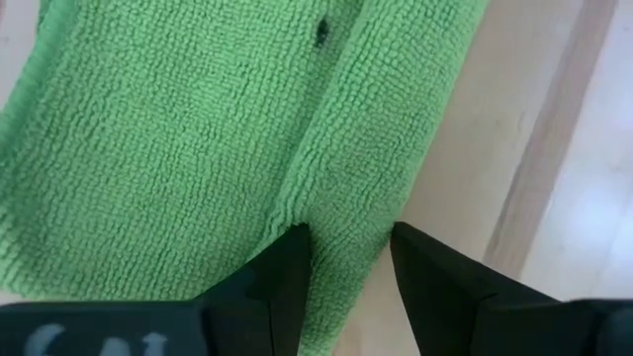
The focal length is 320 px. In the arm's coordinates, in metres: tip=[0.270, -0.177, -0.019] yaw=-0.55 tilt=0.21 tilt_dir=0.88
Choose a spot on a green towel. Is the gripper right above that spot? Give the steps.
Green towel: at (340, 202)
Going straight down, the gripper lands at: (348, 237)
Error right in the picture ≈ -0.004 m
Error up in the picture ≈ 0.014 m
Picture right, in the arm's axes = (cos(yaw), sin(yaw)) = (cos(-0.55), sin(-0.55)) = (0.853, -0.523)
Picture up, in the arm's axes = (-sin(yaw), cos(yaw)) = (0.523, 0.853)
Move = error right × picture right + error up × picture up = -0.004 × (0.853, -0.523) + 0.014 × (0.523, 0.853) = (0.004, 0.014) m
Goal = tip + move = (0.270, -0.177) + (0.004, 0.014) = (0.274, -0.163) m
Distance to move = √(0.004² + 0.014²) = 0.015 m
Lined up (within 0.02 m)? 0.015 < 0.02, so yes
